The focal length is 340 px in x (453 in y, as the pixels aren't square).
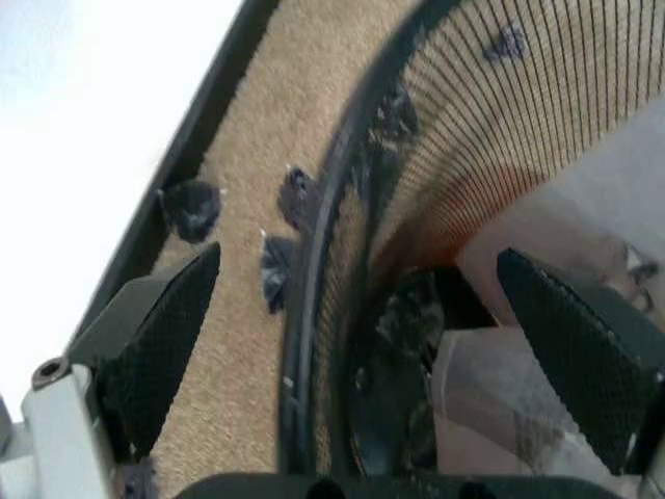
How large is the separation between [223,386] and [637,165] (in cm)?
32.9

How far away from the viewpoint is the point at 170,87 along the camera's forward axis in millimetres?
307

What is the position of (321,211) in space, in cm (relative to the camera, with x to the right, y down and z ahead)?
(-0.4, -1.1, 12.1)

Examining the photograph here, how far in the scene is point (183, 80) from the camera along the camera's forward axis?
319 mm

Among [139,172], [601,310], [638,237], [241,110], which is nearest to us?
[601,310]

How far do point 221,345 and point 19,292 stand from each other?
15.7 cm

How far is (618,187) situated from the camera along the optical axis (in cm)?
17.8

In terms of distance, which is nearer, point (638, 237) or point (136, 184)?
point (638, 237)

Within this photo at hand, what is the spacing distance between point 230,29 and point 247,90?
0.180 ft

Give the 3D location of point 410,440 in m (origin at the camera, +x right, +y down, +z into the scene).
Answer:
(0.073, 0.130, 0.314)

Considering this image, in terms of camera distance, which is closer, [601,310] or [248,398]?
[601,310]

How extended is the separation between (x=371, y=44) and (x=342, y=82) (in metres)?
0.056

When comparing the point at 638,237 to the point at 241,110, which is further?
the point at 241,110

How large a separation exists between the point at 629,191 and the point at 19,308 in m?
0.384

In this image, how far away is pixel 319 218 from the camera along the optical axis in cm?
12.1

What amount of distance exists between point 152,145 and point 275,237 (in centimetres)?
13.3

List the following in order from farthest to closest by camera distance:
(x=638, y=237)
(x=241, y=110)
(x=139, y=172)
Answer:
(x=241, y=110) > (x=139, y=172) > (x=638, y=237)

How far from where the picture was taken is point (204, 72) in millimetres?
342

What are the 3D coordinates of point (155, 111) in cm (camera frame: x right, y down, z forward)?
(-15.8, -9.4, 29.8)

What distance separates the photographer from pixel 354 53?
41.5cm

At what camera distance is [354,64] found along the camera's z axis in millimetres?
411

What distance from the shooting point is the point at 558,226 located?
0.683ft

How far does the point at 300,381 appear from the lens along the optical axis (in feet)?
0.322
